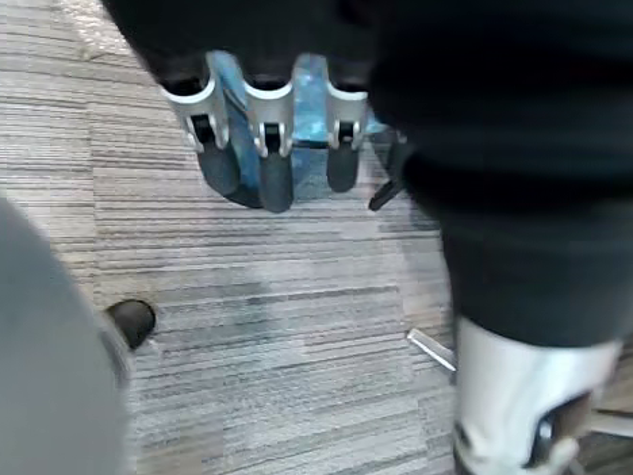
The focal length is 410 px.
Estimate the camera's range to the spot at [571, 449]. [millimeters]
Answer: approx. 83 millimeters
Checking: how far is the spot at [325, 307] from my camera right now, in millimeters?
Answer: approx. 649 millimeters
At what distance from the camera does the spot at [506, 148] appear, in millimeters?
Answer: approx. 46 millimeters
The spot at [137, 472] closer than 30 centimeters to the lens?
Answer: no
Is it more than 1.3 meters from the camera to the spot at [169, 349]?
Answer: no
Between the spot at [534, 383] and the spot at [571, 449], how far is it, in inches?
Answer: approx. 1.0 inches
